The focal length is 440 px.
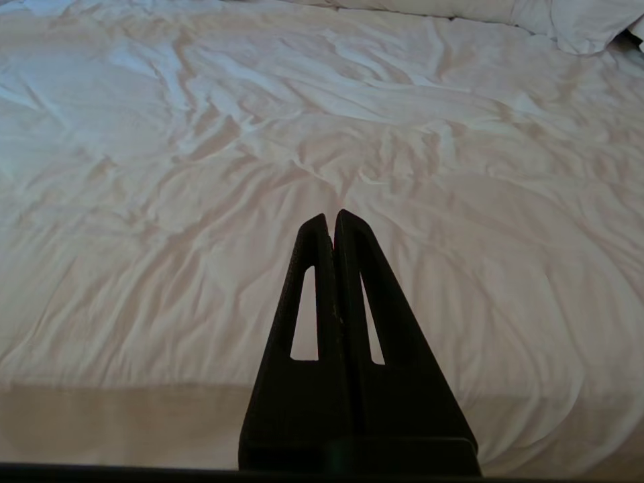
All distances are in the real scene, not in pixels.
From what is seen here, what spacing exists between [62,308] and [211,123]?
371 millimetres

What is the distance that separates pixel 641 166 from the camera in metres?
0.670

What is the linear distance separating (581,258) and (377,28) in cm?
79.8

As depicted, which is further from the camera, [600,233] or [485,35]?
[485,35]

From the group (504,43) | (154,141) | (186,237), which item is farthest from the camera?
(504,43)

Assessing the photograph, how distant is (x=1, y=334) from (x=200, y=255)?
201 millimetres

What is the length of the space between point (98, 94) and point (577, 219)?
0.741 meters

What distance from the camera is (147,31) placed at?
0.936 m

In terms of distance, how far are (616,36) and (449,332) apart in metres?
1.024

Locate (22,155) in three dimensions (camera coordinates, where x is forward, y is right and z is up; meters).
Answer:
(0.557, -0.405, 0.117)

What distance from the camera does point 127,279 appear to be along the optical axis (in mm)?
427

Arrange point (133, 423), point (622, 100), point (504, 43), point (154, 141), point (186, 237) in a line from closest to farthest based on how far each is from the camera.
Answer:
point (133, 423) → point (186, 237) → point (154, 141) → point (622, 100) → point (504, 43)

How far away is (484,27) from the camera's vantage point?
44.47 inches

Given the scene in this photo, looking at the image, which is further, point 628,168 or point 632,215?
point 628,168

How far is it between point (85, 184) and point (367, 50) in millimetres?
679

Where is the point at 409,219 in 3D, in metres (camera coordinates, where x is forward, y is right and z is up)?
(0.535, 0.104, 0.026)

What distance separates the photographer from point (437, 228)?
1.729 feet

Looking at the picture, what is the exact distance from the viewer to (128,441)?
1.406 ft

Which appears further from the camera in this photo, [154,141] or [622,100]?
[622,100]

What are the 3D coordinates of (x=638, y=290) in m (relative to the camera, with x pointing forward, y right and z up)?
(0.476, 0.332, -0.052)

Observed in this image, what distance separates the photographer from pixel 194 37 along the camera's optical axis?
36.86 inches

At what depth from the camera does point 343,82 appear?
816 mm

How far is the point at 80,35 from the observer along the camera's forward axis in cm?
88.3
